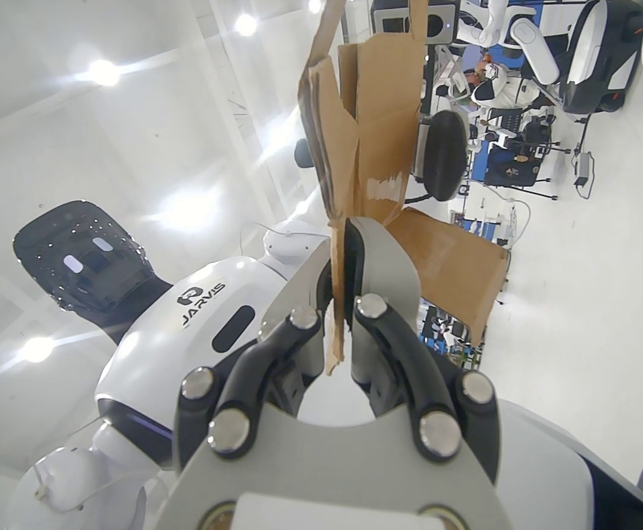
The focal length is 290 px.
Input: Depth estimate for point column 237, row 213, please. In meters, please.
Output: 4.663 meters
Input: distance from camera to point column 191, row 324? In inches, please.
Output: 14.3 inches
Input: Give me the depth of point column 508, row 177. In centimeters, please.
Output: 325.9 centimeters
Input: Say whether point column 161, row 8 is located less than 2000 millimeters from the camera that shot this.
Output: no
